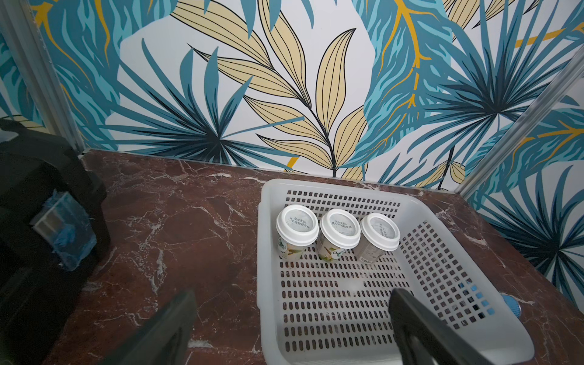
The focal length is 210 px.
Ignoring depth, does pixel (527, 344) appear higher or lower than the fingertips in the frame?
lower
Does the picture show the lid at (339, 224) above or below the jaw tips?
above
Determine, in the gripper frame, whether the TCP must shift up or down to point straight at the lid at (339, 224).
down
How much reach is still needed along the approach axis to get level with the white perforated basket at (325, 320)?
12.5 cm
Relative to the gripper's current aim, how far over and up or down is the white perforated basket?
5.2 cm right / 22.7 cm down
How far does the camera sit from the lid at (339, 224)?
36.7 cm
